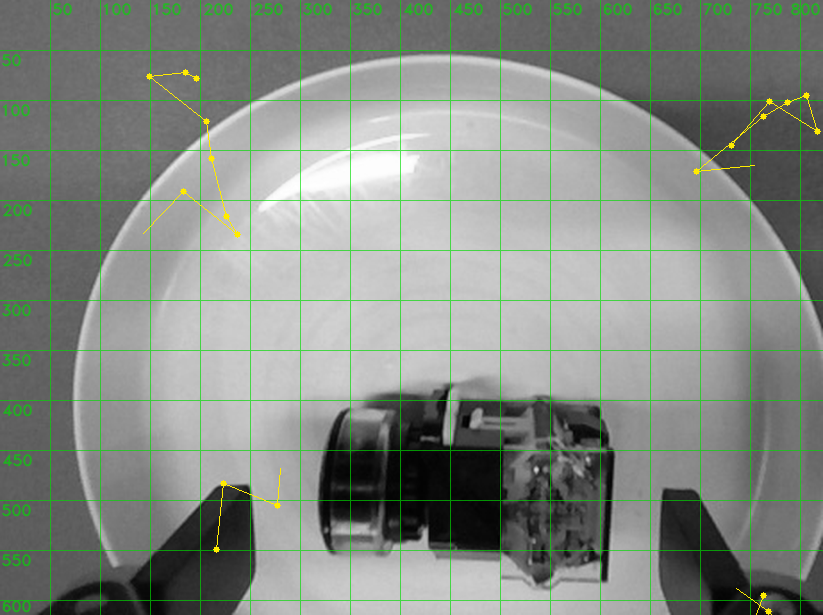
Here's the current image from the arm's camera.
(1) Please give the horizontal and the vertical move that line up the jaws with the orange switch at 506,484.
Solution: 0.5 inches to the right / 0.6 inches up
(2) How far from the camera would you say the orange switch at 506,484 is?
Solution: 6.1 inches
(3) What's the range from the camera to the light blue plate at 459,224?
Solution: 6.6 inches
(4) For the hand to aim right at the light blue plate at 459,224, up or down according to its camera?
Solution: Up
